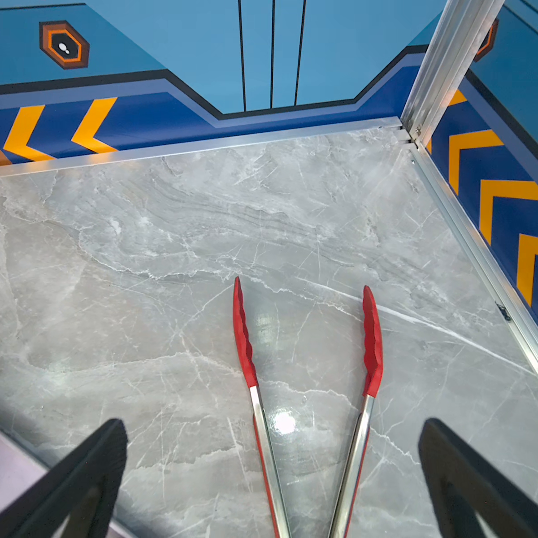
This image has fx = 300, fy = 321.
TCP centering move for the lilac tray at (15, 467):
19.7 cm left, then 14.4 cm down
forward reach from the fingertips to the lilac tray:
7.5 cm
